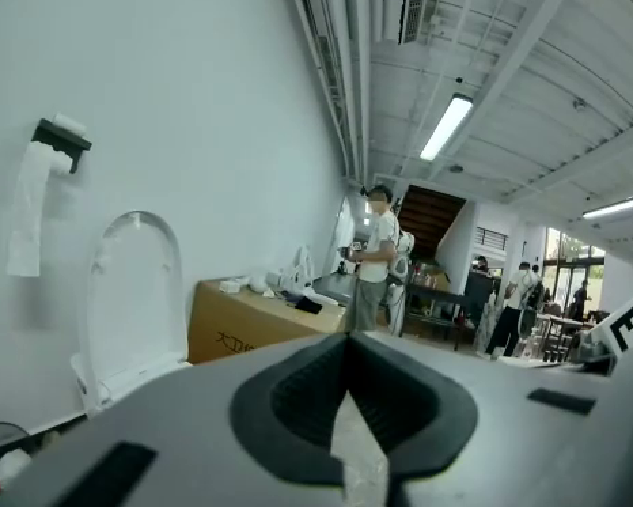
How much distance separates the camera from the surface at (x=413, y=49) (feet)? 3.8
For this image, determine the depth of the surface at (x=344, y=57). Answer in feet. 3.9
I'd like the distance from the camera to the surface at (x=276, y=200). Answer in feet. 5.6
depth check: the surface at (x=290, y=222) beyond the surface at (x=492, y=267)? (Y/N) N.
Quick one: the surface at (x=349, y=50) nearer the lens than the surface at (x=389, y=120)? (Y/N) Y.
